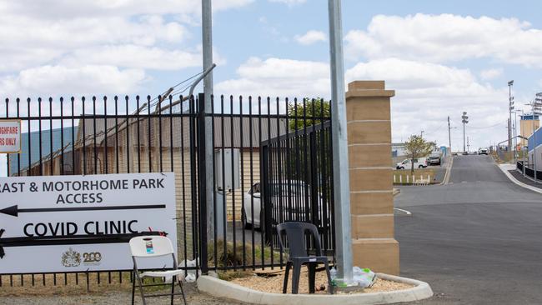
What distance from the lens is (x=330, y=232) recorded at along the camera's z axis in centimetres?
1163

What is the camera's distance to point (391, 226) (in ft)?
36.9

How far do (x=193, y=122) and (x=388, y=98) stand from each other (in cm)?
298

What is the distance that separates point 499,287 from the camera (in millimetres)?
10352

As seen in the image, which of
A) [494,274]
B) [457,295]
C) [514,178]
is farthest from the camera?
[514,178]

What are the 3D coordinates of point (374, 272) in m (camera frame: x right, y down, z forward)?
(1.50, 1.75, 10.98)

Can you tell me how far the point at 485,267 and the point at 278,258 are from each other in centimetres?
349

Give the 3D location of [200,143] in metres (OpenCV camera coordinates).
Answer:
(-0.96, -0.12, 10.32)

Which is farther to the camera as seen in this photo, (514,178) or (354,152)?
(514,178)

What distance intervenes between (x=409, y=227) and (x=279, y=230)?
607 inches

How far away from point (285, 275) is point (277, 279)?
4.17ft

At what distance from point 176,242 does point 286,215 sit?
354 centimetres

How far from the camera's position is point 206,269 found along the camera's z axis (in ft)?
33.9

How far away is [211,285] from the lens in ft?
32.2

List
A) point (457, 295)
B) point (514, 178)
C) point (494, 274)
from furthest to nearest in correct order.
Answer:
point (514, 178) → point (494, 274) → point (457, 295)

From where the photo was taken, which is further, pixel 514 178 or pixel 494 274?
pixel 514 178

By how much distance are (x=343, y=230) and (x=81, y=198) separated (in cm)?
355

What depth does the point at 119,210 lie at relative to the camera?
33.6 feet

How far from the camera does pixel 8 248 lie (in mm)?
10094

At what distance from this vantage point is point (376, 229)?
1118 cm

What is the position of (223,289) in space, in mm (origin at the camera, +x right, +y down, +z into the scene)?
(-594, 1730, 9562)

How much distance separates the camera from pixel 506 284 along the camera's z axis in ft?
34.8

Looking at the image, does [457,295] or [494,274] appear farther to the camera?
[494,274]
